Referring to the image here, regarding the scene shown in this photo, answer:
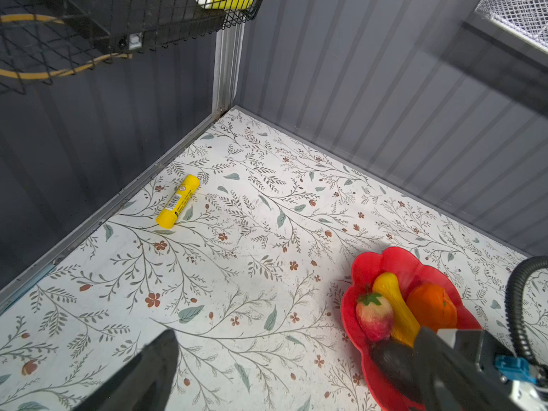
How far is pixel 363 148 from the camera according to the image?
0.63 meters

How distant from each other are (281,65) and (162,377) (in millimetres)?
617

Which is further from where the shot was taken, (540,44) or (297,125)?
(297,125)

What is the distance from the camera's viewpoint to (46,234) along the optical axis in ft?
1.18

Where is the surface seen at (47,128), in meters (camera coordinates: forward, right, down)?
(0.303, -0.262, -0.084)

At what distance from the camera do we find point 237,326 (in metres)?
0.33

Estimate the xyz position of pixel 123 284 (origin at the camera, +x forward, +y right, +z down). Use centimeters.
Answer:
(33.0, -19.4, 9.6)

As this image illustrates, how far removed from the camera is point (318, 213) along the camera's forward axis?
49.1 centimetres

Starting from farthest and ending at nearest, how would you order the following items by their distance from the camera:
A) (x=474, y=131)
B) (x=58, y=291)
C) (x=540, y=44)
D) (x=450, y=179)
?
(x=450, y=179) → (x=474, y=131) → (x=540, y=44) → (x=58, y=291)

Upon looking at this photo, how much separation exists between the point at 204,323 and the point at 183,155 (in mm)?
303

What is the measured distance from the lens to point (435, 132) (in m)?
0.53

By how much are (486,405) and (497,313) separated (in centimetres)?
59.2

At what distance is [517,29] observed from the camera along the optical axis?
356 mm

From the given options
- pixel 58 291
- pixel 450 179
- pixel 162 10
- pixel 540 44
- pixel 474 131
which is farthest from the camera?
pixel 450 179

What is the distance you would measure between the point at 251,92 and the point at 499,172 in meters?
0.65

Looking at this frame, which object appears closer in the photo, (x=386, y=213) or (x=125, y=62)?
(x=125, y=62)

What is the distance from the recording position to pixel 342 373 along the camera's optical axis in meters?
0.32

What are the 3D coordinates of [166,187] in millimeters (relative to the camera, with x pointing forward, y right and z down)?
(436, -185, -29)

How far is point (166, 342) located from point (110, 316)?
0.28 m

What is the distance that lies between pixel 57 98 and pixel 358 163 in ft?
2.00

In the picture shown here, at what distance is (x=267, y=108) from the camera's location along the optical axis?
2.163 feet

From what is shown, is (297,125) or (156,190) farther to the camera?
(297,125)

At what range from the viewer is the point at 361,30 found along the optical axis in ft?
1.55
